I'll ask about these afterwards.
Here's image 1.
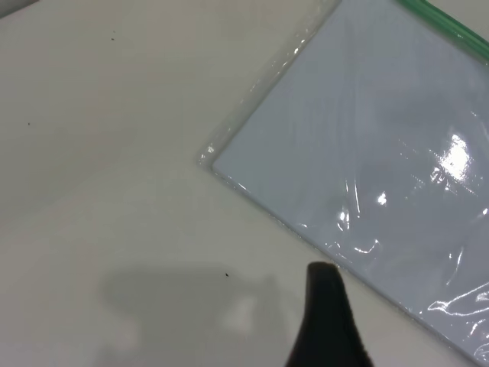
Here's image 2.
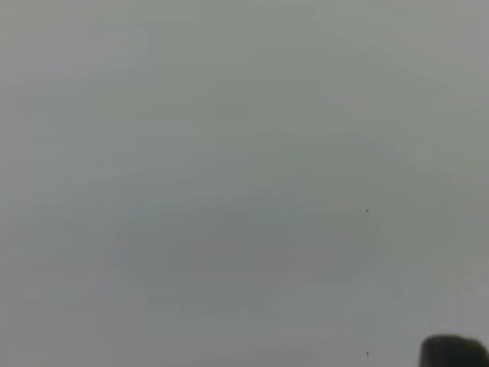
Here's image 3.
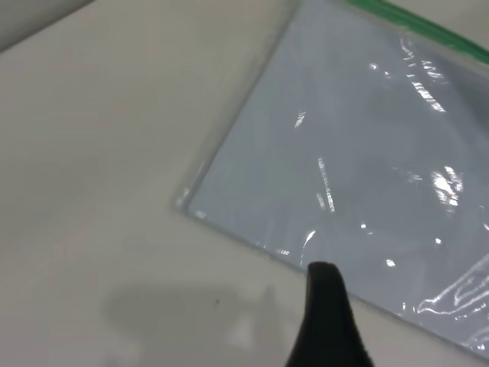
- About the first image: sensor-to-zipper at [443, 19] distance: 411 millimeters.
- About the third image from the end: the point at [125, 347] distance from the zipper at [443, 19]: 372 millimeters.
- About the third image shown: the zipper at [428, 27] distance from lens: 430 millimeters.
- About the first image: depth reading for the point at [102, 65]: 376 millimeters.
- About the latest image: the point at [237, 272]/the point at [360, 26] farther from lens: The point at [360, 26].
